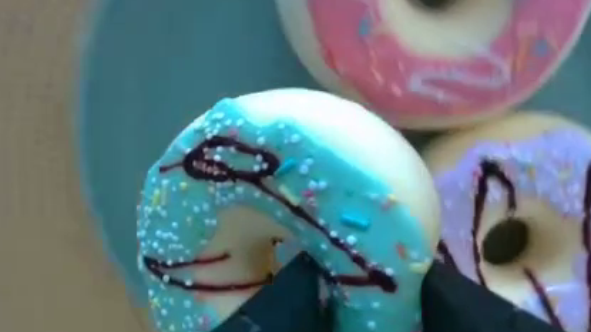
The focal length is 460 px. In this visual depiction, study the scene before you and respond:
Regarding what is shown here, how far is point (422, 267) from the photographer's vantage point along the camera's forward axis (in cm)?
8.9

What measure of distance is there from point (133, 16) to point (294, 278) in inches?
3.94

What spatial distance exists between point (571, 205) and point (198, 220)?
0.102 m

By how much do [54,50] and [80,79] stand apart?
1.2 centimetres

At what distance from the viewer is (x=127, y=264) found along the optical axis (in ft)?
0.561

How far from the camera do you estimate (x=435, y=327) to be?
8.3 cm

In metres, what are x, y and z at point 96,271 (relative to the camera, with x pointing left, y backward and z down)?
(0.074, -0.174, 0.039)

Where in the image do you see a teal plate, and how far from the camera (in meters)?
(133, 86), 0.153 meters

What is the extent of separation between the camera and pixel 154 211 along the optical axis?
108mm

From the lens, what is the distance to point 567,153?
0.402 ft

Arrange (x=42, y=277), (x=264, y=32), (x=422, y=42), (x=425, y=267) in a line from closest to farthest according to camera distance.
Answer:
(x=425, y=267) → (x=422, y=42) → (x=264, y=32) → (x=42, y=277)

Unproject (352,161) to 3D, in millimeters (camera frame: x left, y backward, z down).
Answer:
(-11, -90, -1)

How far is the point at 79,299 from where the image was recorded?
177 millimetres

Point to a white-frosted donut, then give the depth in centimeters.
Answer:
[537, 221], 13.0 centimeters

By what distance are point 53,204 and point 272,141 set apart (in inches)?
4.37

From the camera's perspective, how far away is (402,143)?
0.320 ft

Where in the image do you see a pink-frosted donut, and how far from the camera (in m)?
[437, 14], 0.123 m

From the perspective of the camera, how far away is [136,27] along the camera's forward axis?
14.6cm

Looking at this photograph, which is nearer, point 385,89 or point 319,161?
point 319,161

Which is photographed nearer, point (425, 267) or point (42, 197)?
point (425, 267)

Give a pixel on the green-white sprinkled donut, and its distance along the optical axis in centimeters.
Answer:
[289,214], 9.4 centimeters
